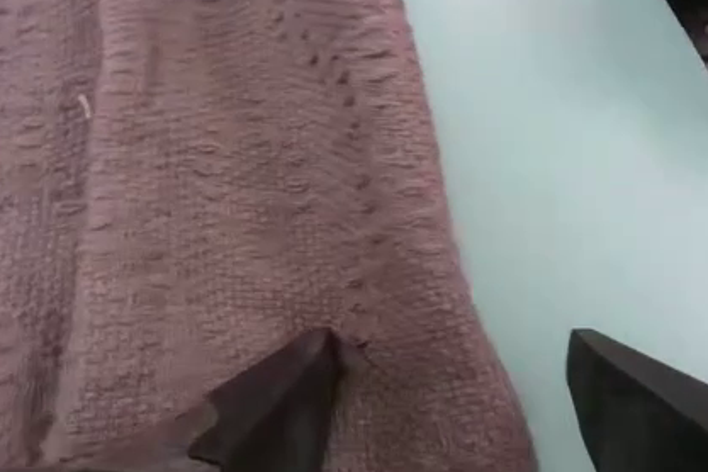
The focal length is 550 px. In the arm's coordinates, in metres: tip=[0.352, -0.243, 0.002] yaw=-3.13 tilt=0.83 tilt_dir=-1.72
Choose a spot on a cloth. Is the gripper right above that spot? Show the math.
Cloth: pixel (148, 197)
Spot straight below the gripper: (447, 357)
Error right in the image ~ -0.063 m
Error up in the image ~ 0.031 m
Image right, in the arm's axes = (cos(yaw), sin(yaw)) = (cos(-3.13), sin(-3.13)) = (-1.000, -0.012)
Image up, in the arm's axes = (-sin(yaw), cos(yaw)) = (0.012, -1.000)
Move = error right * image right + error up * image up = -0.063 * (-1.000, -0.012) + 0.031 * (0.012, -1.000) = (0.063, -0.030) m
New position = tip + move = (0.352, -0.243) + (0.063, -0.030) = (0.415, -0.273) m
Distance to move = sqrt(0.063**2 + (-0.030)**2) = 0.070 m
Lined up (within 0.02 m)? 0.070 >= 0.02, so no
